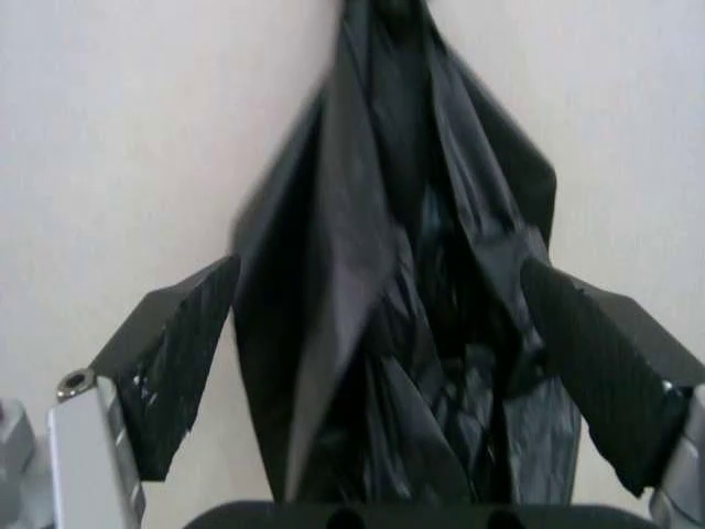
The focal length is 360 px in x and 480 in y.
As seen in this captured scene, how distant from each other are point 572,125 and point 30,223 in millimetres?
443

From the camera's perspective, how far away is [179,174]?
26.1 cm

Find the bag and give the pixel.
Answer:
(386,243)

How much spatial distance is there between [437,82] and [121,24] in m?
0.204

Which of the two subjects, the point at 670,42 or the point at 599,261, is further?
the point at 599,261

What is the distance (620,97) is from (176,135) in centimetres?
38.4

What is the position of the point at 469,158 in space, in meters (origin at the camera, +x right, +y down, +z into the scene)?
(0.081, -0.054, 0.241)

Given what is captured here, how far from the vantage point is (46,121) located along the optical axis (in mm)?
230

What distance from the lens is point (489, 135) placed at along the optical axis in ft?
0.905

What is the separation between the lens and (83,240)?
26.1 centimetres

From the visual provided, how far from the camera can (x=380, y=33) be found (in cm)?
22.3

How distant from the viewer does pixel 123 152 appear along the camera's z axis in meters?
0.247

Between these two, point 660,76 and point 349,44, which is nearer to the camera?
point 349,44

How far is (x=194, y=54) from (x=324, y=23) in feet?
0.293

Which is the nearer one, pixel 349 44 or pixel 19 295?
pixel 349 44

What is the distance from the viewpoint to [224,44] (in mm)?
239

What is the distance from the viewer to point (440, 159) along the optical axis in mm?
247

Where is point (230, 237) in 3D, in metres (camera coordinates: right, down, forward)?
(-0.087, -0.014, 0.258)
